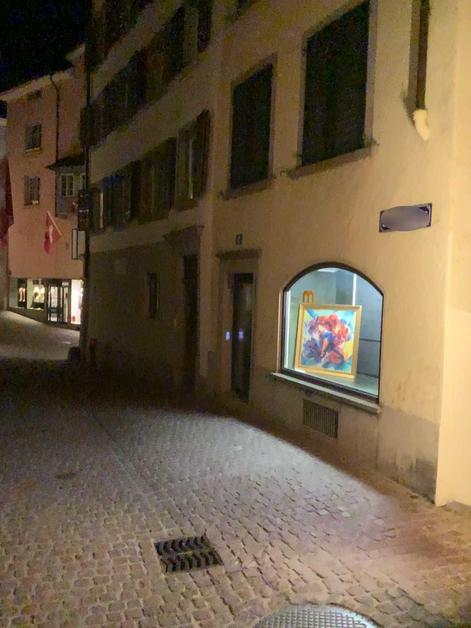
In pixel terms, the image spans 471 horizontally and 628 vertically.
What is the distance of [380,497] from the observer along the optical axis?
15.1ft

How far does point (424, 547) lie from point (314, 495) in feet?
3.59

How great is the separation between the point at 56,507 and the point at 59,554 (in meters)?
0.75

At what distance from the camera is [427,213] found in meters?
4.58

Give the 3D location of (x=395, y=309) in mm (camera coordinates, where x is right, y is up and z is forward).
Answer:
(1465, -18, 4766)

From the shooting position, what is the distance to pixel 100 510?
421cm

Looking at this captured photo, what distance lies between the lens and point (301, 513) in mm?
4203

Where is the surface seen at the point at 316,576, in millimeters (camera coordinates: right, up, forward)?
(509, -1673, 3242)

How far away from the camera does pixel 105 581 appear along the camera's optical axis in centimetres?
319

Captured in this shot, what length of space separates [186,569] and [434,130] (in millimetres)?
3979

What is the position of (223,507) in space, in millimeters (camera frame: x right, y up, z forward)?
(-93, -1654, 4301)

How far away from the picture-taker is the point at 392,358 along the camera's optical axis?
4.82 meters

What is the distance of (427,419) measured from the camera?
459 centimetres

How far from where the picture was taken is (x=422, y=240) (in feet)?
15.2

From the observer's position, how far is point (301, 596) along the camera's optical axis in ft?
9.94
